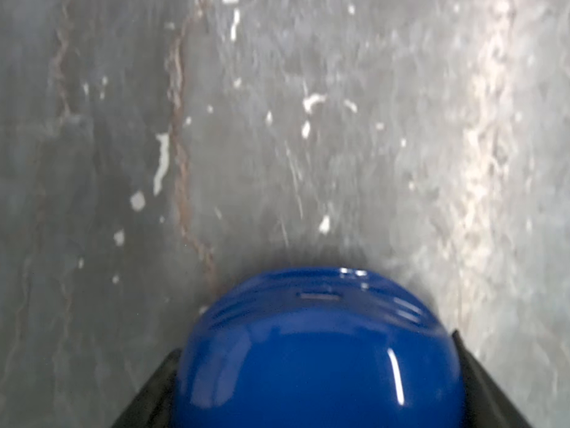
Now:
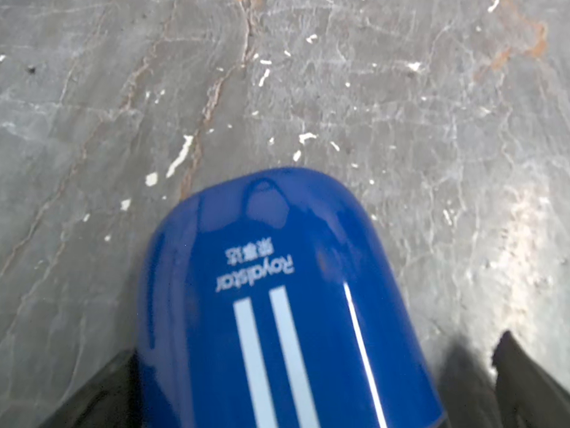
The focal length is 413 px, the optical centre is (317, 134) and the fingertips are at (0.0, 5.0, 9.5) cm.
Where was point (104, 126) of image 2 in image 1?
[49, 146]
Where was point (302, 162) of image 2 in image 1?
[314, 139]
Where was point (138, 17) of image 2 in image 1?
out of view
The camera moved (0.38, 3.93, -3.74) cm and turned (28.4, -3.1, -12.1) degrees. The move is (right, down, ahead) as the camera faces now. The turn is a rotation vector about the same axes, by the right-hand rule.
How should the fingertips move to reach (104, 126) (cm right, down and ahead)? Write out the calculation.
Same point in image 1: (49, 146)
Lens distortion: small
Without the rotation = (49, 146) rotated by (-28.4, 3.1, 12.1) degrees = (33, 303)
Disparity in y = 303 - 126 = 177 px
Pixels from centre = 303 - 134 = 169 px
Depth = (focal length × move down - pixels from centre × move ahead) / disparity = (413 × 3.93 - 169 × (-3.74)) / 177 = (1623.09 - (-632.06)) / 177 = 2255.15 / 177 = 12.7 cm
Right of the camera = (x - centre x) × depth / focal length = (104 - 317) × 12.7 / 413 = -6.5 cm
Down from the camera = (y - centre y) × depth / focal length = (126 - 134) × 12.7 / 413 = -0.2 cm
From the fingertips = (right, down, depth) - fingertips = (-6.5, -0.2, 12.7) - (0.0, 5.0, 9.5) = (-6.5, -5.2, 3.2) cm
Would the fingertips close on that exact spot? no
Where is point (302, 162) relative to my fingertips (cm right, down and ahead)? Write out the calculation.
Same point in image 1: (314, 139)
Lens distortion: small
Without the rotation = (314, 139) rotated by (-28.4, 3.1, 12.1) degrees = (313, 364)
Disparity in y = 364 - 162 = 202 px
Pixels from centre = 364 - 134 = 230 px
Depth = (focal length × move down - pixels from centre × move ahead) / disparity = (413 × 3.93 - 230 × (-3.74)) / 202 = (1623.09 - (-860.2)) / 202 = 2483.29 / 202 = 12.3 cm
Right of the camera = (x - centre x) × depth / focal length = (302 - 317) × 12.3 / 413 = -0.4 cm
Down from the camera = (y - centre y) × depth / focal length = (162 - 134) × 12.3 / 413 = 0.8 cm
From the fingertips = (right, down, depth) - fingertips = (-0.4, 0.8, 12.3) - (0.0, 5.0, 9.5) = (-0.4, -4.2, 2.8) cm
Would the fingertips close on that exact spot? no
